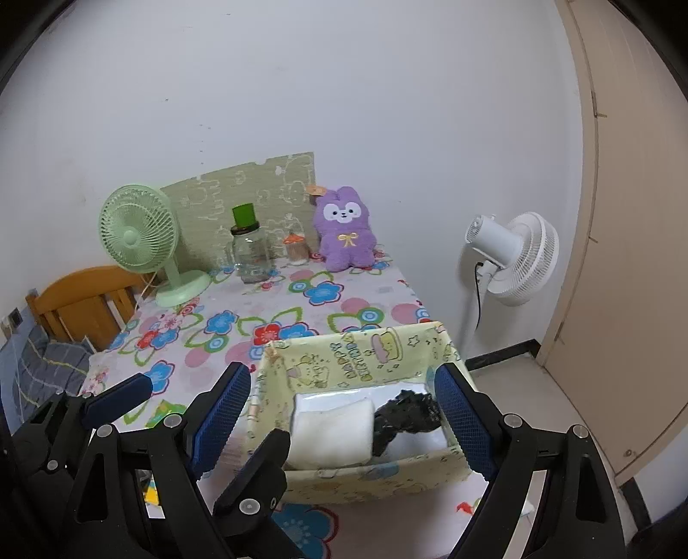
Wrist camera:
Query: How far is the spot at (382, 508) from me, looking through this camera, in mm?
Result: About 192 mm.
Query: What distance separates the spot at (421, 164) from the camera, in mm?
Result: About 655 mm.
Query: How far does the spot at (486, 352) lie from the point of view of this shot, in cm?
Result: About 112.7 cm.
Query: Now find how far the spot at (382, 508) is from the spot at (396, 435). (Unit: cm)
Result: About 8.5 cm.
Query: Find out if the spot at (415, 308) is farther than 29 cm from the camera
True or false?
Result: True.
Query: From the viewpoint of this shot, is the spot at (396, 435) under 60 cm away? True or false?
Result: True.
